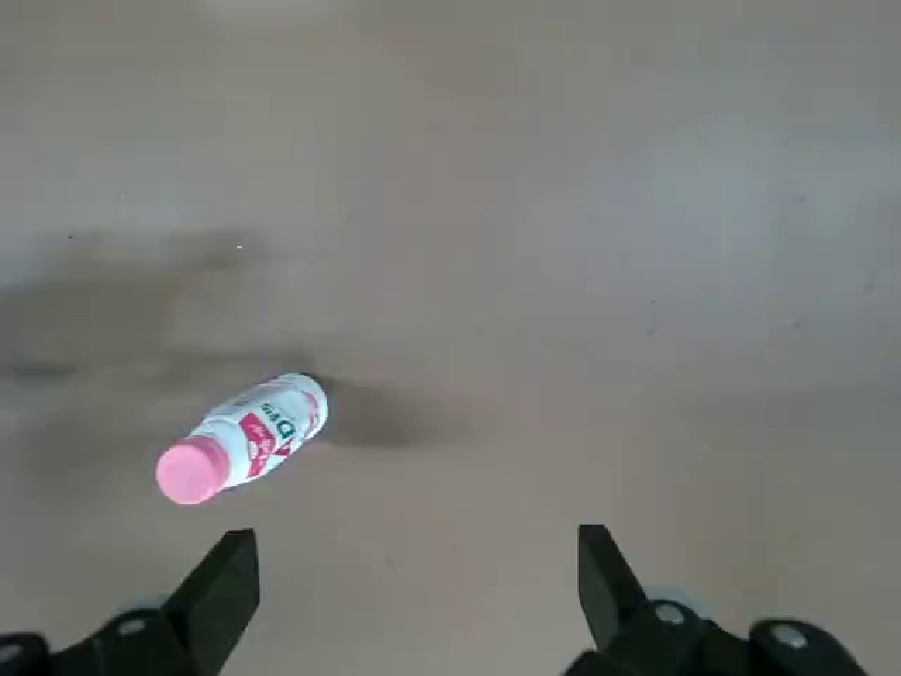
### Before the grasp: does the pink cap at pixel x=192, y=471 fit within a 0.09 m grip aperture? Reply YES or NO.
YES

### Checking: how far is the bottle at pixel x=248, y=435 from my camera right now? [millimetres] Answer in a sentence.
The depth of the bottle at pixel x=248, y=435 is 380 mm.

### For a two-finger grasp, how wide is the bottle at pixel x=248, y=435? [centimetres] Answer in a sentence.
The bottle at pixel x=248, y=435 has a width of 6.0 cm.

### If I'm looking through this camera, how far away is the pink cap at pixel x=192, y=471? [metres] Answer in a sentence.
Measured from the camera, the pink cap at pixel x=192, y=471 is 0.336 m away.

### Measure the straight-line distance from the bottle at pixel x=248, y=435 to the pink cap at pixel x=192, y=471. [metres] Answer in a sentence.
The vector from the bottle at pixel x=248, y=435 to the pink cap at pixel x=192, y=471 has a length of 0.050 m.

